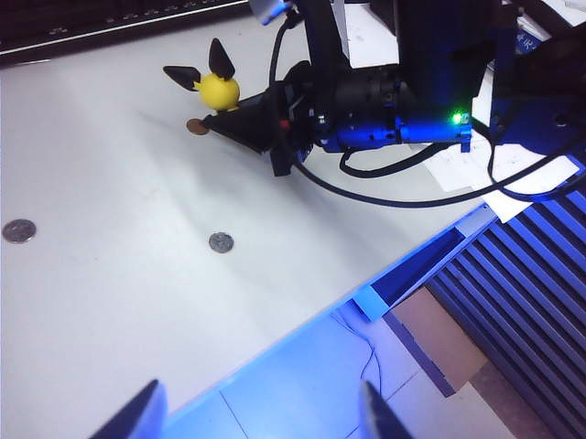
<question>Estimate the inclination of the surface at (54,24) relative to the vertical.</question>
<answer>Approx. 24°</answer>
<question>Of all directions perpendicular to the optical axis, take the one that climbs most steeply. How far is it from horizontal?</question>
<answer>Approx. 41°</answer>
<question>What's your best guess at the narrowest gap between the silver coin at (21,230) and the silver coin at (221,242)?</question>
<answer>Approx. 11.3 cm</answer>
